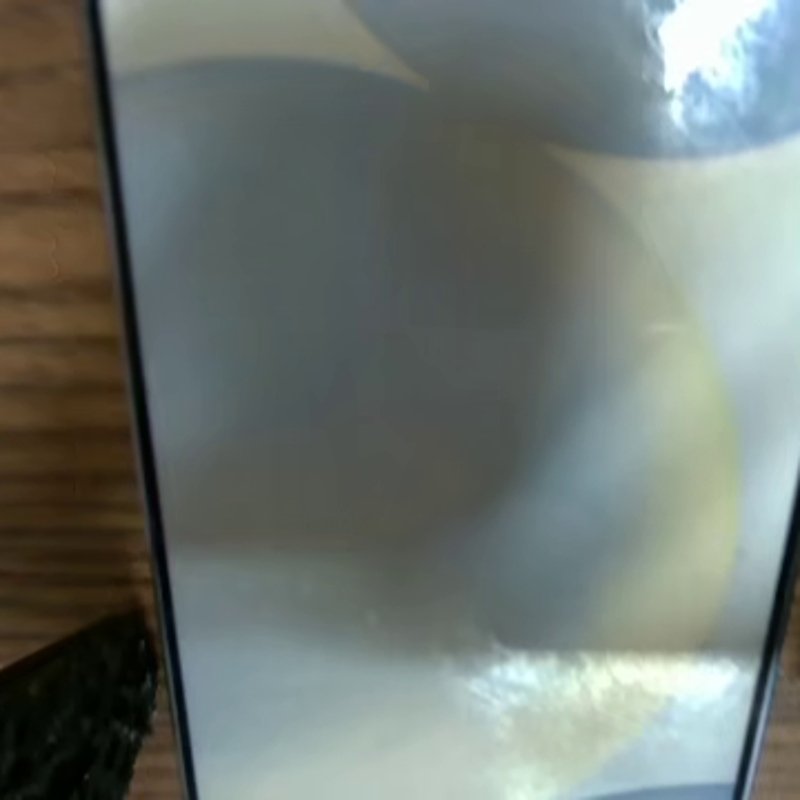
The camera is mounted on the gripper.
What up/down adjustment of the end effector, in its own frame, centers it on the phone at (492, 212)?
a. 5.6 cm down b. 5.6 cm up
b.
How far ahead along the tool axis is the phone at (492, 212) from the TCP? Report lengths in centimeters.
0.8 cm
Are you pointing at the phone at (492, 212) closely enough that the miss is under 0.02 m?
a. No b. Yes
a.
